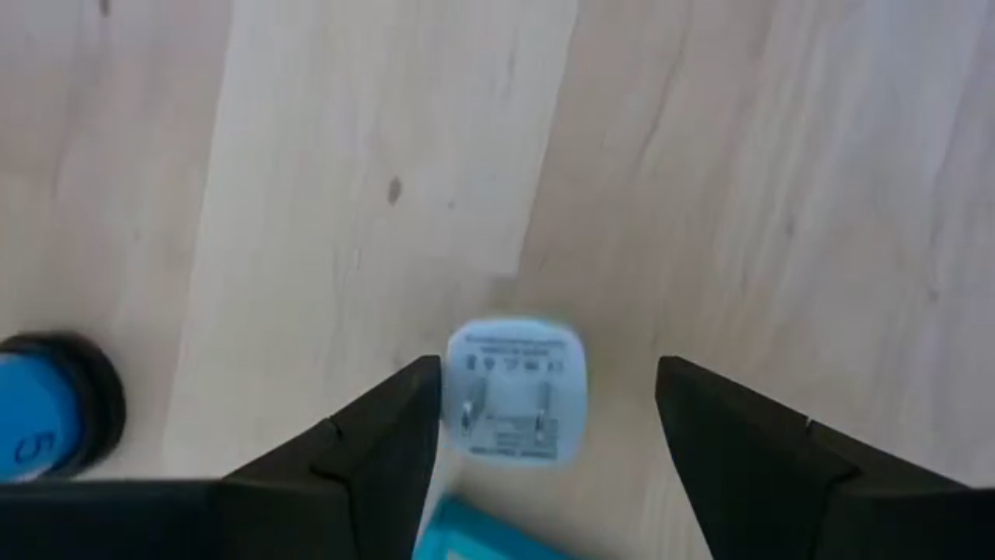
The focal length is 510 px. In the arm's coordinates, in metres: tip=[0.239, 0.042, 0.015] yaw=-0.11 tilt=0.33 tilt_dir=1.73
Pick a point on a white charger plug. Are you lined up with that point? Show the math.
White charger plug: pixel (513, 394)
Going straight down, the gripper lands at: (548, 374)
Gap right in the picture ≈ -0.007 m
Gap up in the picture ≈ -0.003 m
Picture right, in the arm's axes = (cos(yaw), sin(yaw)) = (cos(-0.11), sin(-0.11)) = (0.994, -0.110)
Picture up, in the arm's axes = (-sin(yaw), cos(yaw)) = (0.110, 0.994)
Move = gap right × picture right + gap up × picture up = -0.007 × (0.994, -0.110) + (-0.003) × (0.110, 0.994) = (-0.007, -0.002) m
New position = tip + move = (0.239, 0.042) + (-0.007, -0.002) = (0.232, 0.040) m
Distance to move = √((-0.007)² + (-0.002)²) = 0.007 m
Lined up (within 0.02 m)? 0.007 < 0.02, so yes
